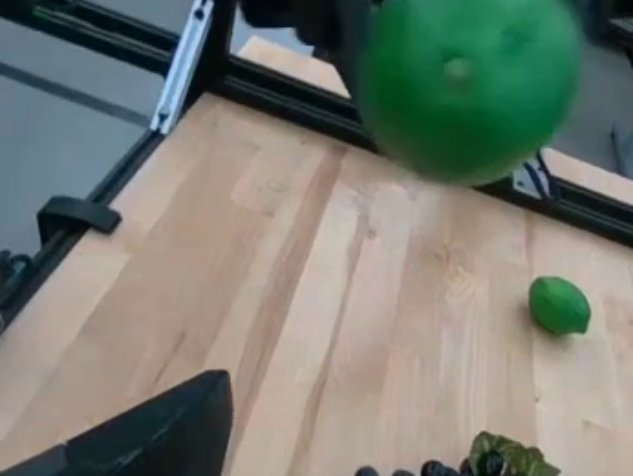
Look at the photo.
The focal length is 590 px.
The arm's lateral step to align the jaws with the green lime located at 469,79 is 0.013 meters right.
The green lime located at 469,79 lies ahead of the gripper tips, along the gripper axis, by 0.067 meters.
To be aimed dead at the green lime located at 469,79, I should move in my camera view up.
